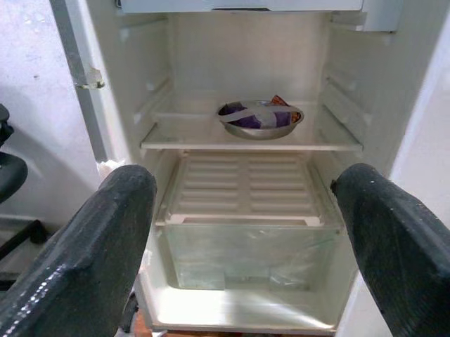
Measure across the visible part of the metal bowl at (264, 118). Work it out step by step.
Physical size ≈ 14.4 cm
Opposite edges: (223, 125), (302, 113)
Size in pixels = √((302 − 223)² + (125 − 113)²) = 80 px
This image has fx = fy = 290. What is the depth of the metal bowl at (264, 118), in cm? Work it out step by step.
Depth = focal length × physical size ÷ size in pixels = 290 × 14.4 ÷ 80 = 52.2 cm
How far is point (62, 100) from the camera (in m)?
0.873
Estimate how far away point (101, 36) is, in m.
0.350
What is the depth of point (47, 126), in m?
0.923
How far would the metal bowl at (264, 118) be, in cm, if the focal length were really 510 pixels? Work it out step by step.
Depth = focal length × physical size ÷ size in pixels = 510 × 14.4 ÷ 80 = 91.8 cm
